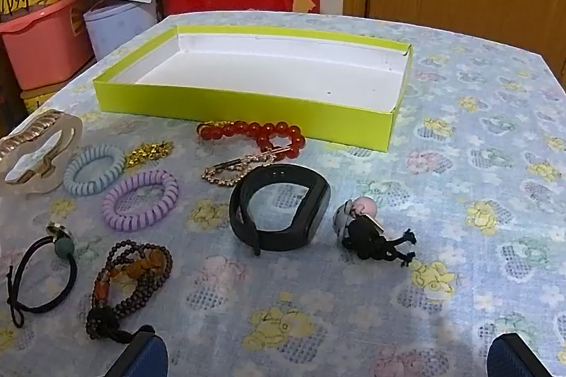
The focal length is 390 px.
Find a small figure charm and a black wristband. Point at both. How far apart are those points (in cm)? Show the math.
Small figure charm: at (356, 227), depth ≈ 20.7 cm
Black wristband: at (286, 239), depth ≈ 20.8 cm
Gap in the image plane ≈ 3.8 cm
Depth gap = 20.8 - 20.7 = 0.1 cm
Total distance = sqrt(gap in the image plane^2 + depth gap^2) = sqrt(3.8^2 + 0.1^2) = 3.8 cm
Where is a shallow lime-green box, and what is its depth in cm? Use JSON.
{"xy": [335, 85], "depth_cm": 34.7}
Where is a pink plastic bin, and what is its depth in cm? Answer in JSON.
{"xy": [48, 45], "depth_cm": 69.4}
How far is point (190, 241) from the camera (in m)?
0.217
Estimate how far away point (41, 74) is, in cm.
74.1
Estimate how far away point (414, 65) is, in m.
0.397
